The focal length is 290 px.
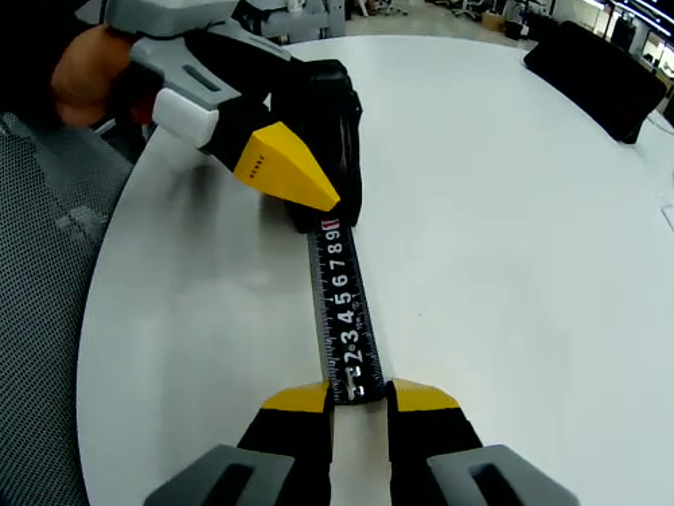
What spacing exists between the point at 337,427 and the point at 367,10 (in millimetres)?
4613

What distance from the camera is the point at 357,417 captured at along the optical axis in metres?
0.115

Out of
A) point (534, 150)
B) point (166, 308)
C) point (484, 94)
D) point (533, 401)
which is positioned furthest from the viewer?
point (484, 94)

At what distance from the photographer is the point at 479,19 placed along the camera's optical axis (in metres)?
2.979

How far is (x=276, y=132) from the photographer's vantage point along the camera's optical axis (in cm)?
11.7

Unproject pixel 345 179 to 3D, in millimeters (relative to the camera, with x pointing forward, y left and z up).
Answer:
(143, -4, 37)

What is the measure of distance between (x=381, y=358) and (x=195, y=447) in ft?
0.356

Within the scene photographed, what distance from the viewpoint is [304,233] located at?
0.169 m

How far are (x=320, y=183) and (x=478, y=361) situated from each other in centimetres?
11.4

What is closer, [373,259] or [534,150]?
[373,259]

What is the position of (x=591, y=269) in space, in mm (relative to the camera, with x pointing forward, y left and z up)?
(138, -173, -12)

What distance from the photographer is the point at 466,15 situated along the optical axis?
3.122 m

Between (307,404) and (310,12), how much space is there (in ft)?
3.501

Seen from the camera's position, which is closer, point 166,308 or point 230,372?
point 230,372

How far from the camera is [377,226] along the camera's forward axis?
17.0 cm

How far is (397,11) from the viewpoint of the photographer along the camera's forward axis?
309.8 cm

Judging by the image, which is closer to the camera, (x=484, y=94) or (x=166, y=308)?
(x=166, y=308)

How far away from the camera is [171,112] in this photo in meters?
0.103

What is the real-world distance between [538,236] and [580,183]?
0.098 m

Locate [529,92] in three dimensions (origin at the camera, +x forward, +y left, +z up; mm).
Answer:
(270, -251, 213)

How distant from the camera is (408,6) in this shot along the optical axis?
3.349 meters

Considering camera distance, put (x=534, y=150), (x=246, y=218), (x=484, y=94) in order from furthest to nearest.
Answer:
(x=484, y=94)
(x=534, y=150)
(x=246, y=218)

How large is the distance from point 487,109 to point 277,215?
0.237 metres
